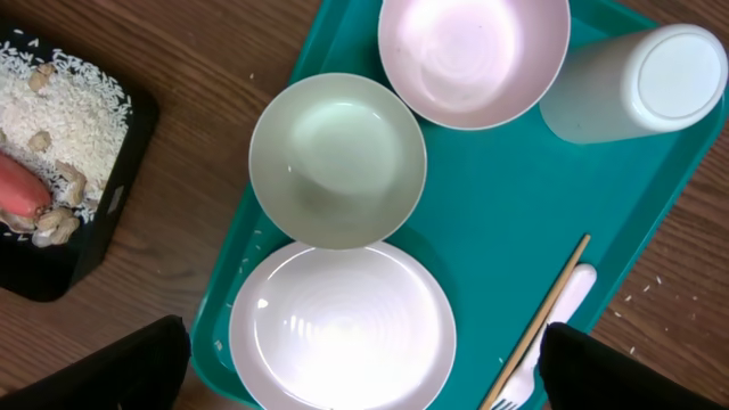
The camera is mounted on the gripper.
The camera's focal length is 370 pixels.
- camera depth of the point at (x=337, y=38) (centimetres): 27.6
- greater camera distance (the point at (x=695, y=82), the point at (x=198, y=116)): point at (x=198, y=116)
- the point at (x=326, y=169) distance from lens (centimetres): 29.1
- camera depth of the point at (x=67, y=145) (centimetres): 28.3
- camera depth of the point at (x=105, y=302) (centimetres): 32.3
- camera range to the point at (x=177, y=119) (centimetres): 29.0
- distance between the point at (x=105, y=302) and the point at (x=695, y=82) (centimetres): 45.1
